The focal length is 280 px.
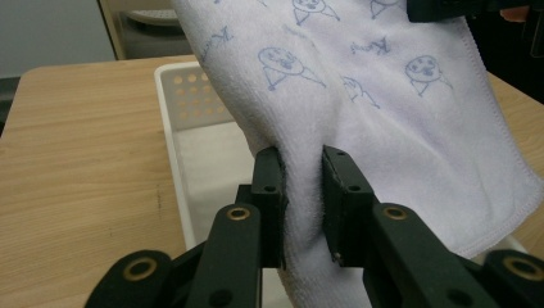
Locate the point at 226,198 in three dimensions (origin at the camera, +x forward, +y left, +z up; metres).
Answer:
(0.280, 0.045, -0.045)

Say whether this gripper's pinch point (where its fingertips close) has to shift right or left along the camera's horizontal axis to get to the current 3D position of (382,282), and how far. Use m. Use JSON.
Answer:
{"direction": "right", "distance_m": 0.017}

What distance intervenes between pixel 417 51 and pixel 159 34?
1.83 m

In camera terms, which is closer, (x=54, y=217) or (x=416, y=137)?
(x=416, y=137)

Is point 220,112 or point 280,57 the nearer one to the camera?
point 280,57

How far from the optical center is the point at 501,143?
0.554ft

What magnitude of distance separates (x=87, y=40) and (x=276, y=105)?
1410 mm

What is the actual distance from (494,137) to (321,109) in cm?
13.8

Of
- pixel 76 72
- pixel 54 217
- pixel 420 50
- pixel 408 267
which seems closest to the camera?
pixel 408 267

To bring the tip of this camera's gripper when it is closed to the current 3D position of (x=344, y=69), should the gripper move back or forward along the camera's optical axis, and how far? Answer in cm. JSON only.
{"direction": "forward", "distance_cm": 3.7}

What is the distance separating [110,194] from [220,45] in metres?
0.23

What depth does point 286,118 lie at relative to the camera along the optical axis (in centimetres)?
9.4

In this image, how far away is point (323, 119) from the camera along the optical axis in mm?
101

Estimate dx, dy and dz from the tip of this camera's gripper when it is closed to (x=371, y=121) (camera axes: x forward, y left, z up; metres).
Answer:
(0.017, -0.036, 0.022)

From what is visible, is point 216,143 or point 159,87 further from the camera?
point 216,143

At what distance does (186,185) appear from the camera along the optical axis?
0.28 meters

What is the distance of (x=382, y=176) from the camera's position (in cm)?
12.3

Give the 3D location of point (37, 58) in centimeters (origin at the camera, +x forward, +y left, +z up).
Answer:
(112.2, 94.9, 38.7)

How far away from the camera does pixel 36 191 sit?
0.26 meters

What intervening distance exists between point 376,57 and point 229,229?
14.0cm

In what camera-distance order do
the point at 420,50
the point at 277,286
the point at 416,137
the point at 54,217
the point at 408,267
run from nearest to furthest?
the point at 408,267 → the point at 416,137 → the point at 420,50 → the point at 277,286 → the point at 54,217

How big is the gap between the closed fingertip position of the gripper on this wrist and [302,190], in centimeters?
2.1

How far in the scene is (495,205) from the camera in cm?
14.7

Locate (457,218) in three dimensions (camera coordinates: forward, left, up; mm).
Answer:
(133, -90, -32)

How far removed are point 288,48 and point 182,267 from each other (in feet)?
0.28

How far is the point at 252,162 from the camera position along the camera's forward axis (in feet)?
1.04

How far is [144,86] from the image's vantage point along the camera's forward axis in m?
0.39
